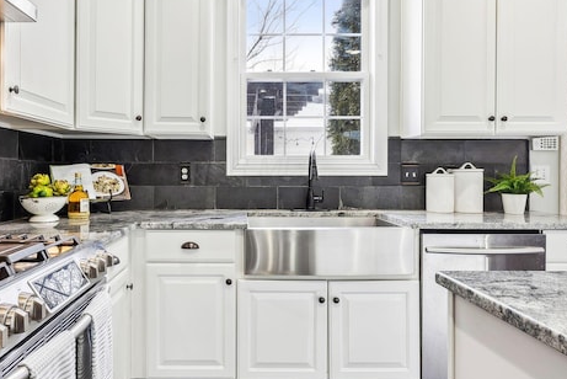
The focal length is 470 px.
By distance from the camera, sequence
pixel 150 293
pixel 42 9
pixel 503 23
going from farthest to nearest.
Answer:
pixel 503 23 > pixel 150 293 > pixel 42 9

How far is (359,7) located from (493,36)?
84 centimetres

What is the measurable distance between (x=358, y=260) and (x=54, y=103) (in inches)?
63.0

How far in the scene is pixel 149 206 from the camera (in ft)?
9.59

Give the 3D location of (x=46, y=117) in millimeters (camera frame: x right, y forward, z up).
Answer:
(-1020, 1942, 308)

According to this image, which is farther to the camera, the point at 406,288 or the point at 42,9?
the point at 406,288

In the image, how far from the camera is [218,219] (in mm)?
2450

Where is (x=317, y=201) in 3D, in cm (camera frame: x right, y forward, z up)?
(21, 301, -7)

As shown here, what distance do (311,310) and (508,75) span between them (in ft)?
5.60

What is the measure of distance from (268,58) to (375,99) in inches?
29.1

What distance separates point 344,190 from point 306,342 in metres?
1.05

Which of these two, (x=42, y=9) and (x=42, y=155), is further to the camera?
(x=42, y=155)

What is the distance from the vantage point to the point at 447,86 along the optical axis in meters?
2.74

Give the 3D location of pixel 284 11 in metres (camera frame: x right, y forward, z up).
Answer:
(0.01, 3.09, 1.17)

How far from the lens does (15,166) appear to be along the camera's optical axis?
233 cm

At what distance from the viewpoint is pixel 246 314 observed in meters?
2.35

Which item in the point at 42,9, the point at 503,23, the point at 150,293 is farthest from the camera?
the point at 503,23

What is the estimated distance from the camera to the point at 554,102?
2.78 metres

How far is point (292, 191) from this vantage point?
3029mm

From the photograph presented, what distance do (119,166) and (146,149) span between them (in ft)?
0.67

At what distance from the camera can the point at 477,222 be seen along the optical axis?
2.45m

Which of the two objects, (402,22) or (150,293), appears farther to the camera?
(402,22)

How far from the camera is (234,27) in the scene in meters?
2.95
